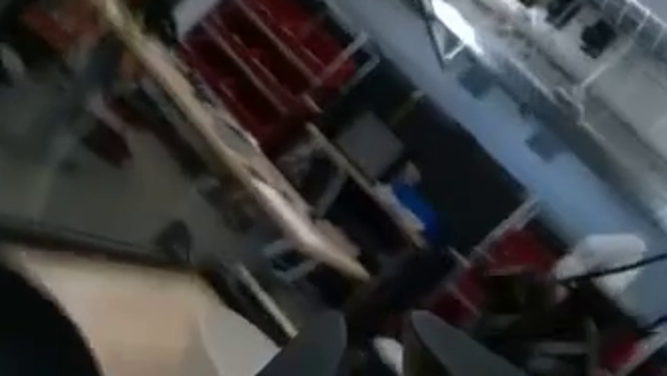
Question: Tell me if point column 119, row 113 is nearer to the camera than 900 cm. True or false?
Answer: True.

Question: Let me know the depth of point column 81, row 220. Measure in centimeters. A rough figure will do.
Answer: 269 cm.

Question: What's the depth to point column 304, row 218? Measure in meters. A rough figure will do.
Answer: 2.24 m.

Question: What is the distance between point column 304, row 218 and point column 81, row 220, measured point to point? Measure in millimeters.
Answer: 1057 mm.

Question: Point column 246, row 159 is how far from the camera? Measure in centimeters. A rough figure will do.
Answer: 220 cm.

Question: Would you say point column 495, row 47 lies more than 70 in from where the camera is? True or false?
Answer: True.

